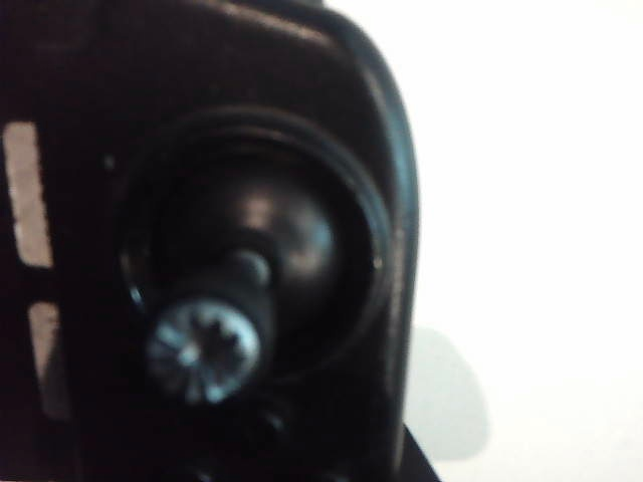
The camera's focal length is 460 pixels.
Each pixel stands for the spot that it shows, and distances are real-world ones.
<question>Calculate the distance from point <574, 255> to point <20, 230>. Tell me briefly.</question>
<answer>Roughly 10 centimeters.</answer>
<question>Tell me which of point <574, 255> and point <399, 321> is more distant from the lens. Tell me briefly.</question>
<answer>Point <574, 255>.</answer>
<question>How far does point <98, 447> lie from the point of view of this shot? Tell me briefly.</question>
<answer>Its depth is about 7 centimeters.</answer>
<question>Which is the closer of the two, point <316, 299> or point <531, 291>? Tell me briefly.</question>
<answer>Point <316, 299>, it seems.</answer>
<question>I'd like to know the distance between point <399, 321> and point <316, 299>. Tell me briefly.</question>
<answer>I'd say 1 centimeter.</answer>
